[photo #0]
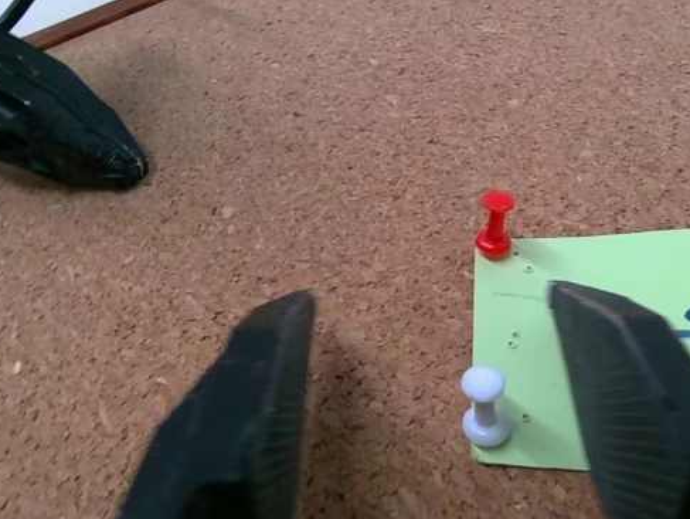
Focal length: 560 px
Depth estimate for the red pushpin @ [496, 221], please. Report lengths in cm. 11.3 cm
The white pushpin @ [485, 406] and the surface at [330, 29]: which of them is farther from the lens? the surface at [330, 29]
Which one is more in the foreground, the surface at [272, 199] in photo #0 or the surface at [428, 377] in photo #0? the surface at [428, 377] in photo #0
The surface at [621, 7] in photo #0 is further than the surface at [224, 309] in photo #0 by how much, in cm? 5.5 cm
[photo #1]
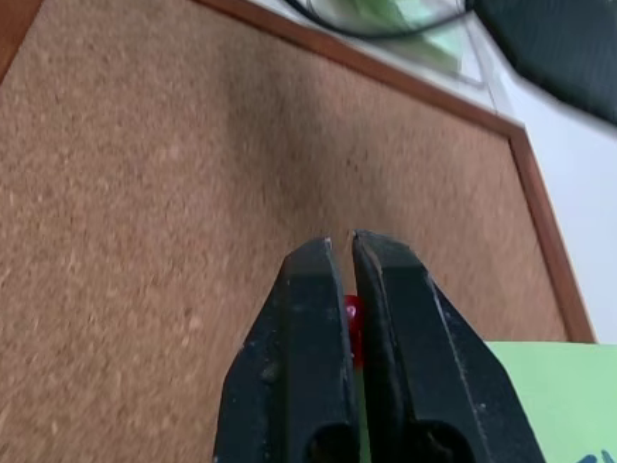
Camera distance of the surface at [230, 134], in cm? 21.9 cm
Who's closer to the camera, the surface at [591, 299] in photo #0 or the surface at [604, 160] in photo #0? the surface at [591, 299] in photo #0
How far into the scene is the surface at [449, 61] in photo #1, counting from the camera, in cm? 36.2 cm
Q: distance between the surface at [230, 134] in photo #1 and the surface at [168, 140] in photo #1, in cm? 2.8 cm
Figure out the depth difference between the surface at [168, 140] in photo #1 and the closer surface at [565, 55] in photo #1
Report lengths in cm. 8.6 cm
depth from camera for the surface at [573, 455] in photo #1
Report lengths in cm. 10.6 cm
